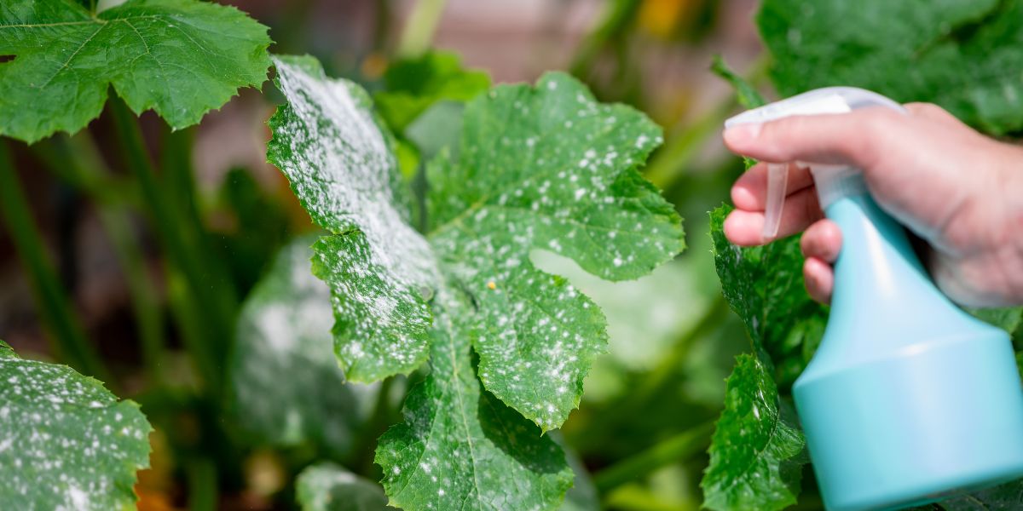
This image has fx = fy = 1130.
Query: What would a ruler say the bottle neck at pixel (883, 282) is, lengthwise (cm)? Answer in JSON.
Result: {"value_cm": 6.4}
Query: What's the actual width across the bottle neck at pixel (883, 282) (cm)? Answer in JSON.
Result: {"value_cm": 3.8}
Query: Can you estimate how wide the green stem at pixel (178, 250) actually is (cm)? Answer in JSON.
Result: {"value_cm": 1.4}
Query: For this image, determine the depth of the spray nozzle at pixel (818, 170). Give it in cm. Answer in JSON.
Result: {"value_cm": 46.3}
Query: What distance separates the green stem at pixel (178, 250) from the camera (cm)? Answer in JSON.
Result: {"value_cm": 66.2}
